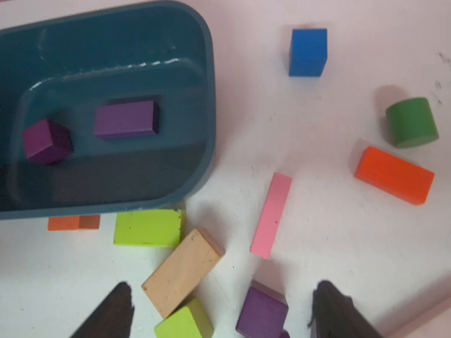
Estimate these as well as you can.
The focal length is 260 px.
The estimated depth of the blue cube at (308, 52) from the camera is 23.1cm.
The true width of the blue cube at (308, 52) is 3.2cm.
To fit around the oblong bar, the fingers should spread 3.4cm.
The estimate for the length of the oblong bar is 6.3cm.
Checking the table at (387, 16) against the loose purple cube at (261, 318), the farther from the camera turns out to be the table.
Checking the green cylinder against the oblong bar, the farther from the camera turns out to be the oblong bar.
